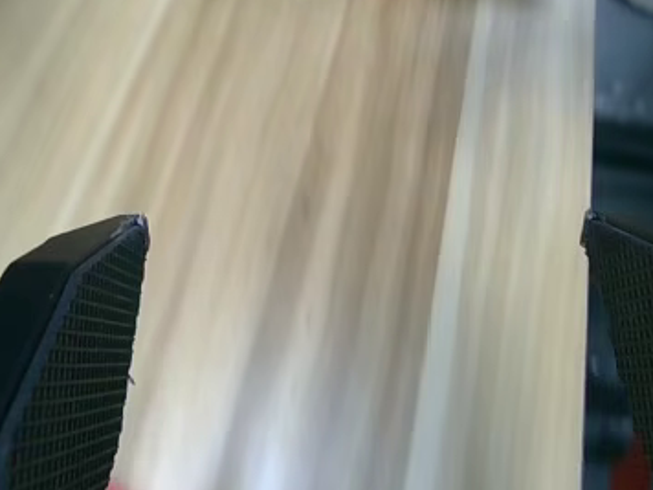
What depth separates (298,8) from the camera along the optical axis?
0.311 metres

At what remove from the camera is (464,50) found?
0.306 metres

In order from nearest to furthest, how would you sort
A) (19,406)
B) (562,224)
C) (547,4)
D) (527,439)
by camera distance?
(19,406) < (527,439) < (562,224) < (547,4)

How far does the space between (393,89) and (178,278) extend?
0.383 ft

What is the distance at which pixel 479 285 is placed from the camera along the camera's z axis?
0.861 ft

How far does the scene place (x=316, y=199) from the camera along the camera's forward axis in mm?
272

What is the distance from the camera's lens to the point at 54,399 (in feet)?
0.227

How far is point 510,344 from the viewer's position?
0.255 metres

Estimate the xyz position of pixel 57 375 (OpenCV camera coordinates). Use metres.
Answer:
(-0.026, 0.012, 0.070)

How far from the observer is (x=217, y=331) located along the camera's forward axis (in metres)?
0.249

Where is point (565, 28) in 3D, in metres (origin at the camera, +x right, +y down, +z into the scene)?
(0.106, -0.096, 0.316)

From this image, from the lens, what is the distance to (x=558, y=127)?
0.293 m

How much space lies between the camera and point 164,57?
0.967 ft

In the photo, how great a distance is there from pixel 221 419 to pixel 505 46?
194 mm

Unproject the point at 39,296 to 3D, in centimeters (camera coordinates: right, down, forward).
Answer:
(-2.9, 0.5, 7.4)

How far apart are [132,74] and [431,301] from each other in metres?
0.150

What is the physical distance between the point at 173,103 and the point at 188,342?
9.8 centimetres

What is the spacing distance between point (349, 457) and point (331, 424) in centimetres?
1.2

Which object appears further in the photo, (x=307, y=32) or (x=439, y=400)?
(x=307, y=32)

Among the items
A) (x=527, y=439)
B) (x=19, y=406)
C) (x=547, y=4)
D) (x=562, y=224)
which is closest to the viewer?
(x=19, y=406)

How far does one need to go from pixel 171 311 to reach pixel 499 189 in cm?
13.0

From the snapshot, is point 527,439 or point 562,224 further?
point 562,224

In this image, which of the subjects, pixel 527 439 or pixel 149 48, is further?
pixel 149 48
